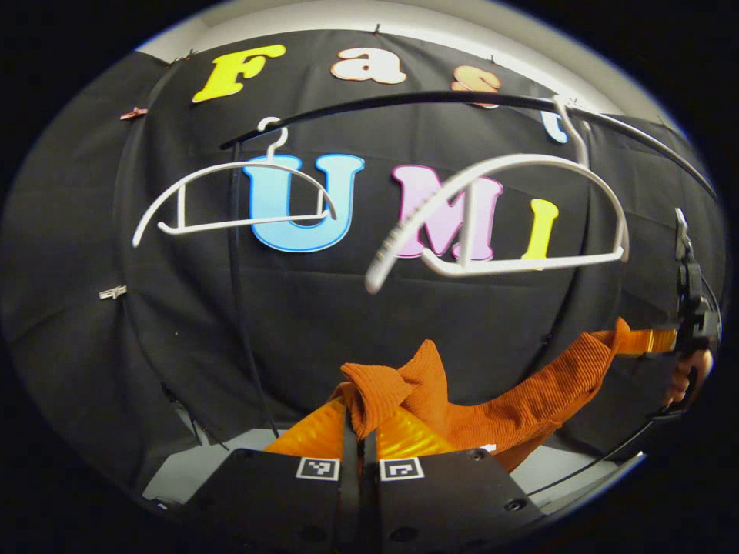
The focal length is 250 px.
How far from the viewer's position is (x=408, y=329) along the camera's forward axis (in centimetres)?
74.9

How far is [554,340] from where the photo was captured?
2.959 ft

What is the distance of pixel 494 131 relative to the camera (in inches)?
24.41

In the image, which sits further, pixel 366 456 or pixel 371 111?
pixel 371 111

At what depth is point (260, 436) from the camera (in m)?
0.95

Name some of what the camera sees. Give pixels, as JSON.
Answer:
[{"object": "orange shirt", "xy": [484, 415]}]

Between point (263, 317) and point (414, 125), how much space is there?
0.80 meters

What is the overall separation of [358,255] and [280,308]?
0.29 m

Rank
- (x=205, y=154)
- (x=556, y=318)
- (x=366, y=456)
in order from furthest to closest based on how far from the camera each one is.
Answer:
(x=556, y=318) > (x=205, y=154) > (x=366, y=456)

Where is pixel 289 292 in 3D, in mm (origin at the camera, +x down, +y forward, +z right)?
(51, 678, -231)

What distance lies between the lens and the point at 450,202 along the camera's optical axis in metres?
0.63

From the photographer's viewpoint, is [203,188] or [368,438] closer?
[368,438]

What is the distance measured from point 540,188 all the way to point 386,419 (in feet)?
3.07

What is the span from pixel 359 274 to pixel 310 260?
0.14 metres

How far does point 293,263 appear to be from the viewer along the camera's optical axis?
65.2cm

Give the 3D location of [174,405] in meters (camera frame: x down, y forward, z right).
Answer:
(0.675, 0.709, -0.898)

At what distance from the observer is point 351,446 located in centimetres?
7.5

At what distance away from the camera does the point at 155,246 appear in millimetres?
546
